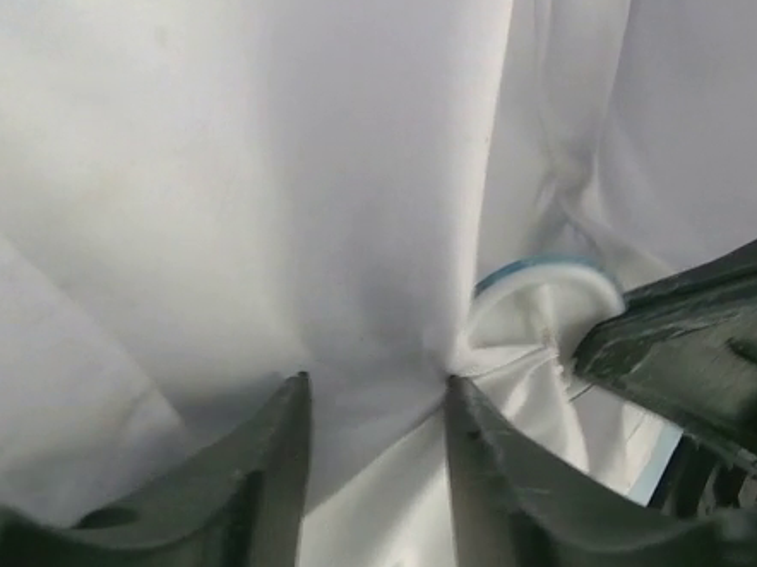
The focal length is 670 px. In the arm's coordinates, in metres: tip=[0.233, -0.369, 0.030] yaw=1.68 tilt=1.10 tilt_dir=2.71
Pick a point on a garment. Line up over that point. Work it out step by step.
Garment: pixel (218, 148)
Spot straight below the gripper: (359, 393)
Gap right in the image ≈ -0.031 m
Gap up in the image ≈ 0.053 m
Image right, in the arm's axes = (cos(yaw), sin(yaw)) = (cos(1.68), sin(1.68)) = (-0.109, 0.994)
Image up, in the arm's axes = (-sin(yaw), cos(yaw)) = (-0.994, -0.109)
Move = gap right × image right + gap up × image up = -0.031 × (-0.109, 0.994) + 0.053 × (-0.994, -0.109) = (-0.049, -0.037) m
Target = tip + move = (0.233, -0.369) + (-0.049, -0.037) = (0.184, -0.406) m
Distance to move = √((-0.049)² + (-0.037)²) = 0.061 m
Already lined up (within 0.02 m)? 0.061 ≥ 0.02, so no
